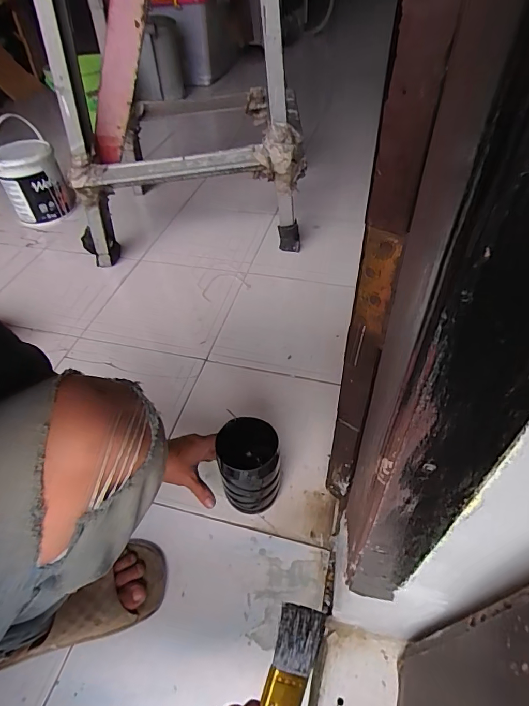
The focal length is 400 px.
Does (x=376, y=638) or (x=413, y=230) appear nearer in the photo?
(x=413, y=230)

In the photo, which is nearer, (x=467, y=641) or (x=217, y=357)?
(x=467, y=641)

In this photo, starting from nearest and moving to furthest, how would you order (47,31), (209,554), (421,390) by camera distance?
1. (421,390)
2. (209,554)
3. (47,31)

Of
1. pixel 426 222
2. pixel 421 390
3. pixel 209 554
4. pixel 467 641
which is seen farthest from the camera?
pixel 209 554

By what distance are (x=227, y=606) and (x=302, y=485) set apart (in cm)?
19.4

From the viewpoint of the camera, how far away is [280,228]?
101.9 centimetres

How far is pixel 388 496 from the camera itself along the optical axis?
252 millimetres

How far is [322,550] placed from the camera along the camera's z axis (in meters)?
0.56

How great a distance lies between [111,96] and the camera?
0.86m

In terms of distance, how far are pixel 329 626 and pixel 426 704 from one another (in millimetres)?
123

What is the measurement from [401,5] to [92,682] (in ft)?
2.28

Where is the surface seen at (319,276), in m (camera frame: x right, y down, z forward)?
(0.131, -0.181, 0.966)

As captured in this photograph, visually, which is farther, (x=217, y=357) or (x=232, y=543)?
(x=217, y=357)

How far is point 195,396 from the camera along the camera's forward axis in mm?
768

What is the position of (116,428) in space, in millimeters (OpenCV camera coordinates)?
(-110, 56, 295)

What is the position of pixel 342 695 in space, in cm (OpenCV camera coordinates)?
(9.2, 40.5, 47.7)

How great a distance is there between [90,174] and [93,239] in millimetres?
167

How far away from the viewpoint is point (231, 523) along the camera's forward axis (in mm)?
593

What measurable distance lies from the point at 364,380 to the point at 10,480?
12.19 inches

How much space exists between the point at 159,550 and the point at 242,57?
2578 millimetres

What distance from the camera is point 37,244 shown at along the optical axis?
1205mm

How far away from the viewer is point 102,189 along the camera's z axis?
3.010ft

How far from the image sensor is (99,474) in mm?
286
